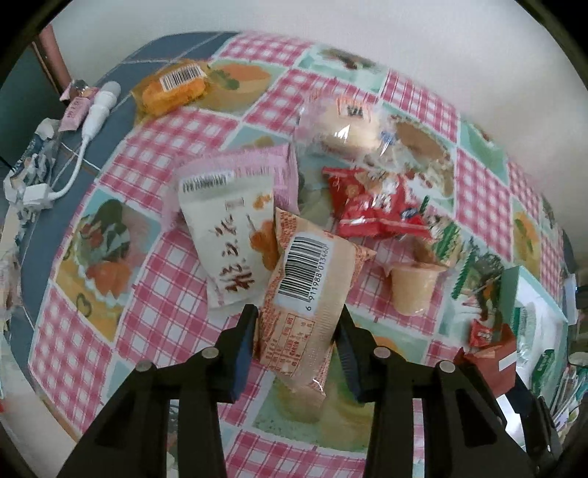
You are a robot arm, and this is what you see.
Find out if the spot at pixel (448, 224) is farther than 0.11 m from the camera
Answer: Yep.
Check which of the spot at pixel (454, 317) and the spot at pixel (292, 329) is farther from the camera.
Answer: The spot at pixel (454, 317).
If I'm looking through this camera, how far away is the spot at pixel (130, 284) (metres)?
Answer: 0.147 m.
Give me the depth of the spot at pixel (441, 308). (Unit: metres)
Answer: 0.165 m.
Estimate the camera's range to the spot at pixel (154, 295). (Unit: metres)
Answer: 0.148 m.
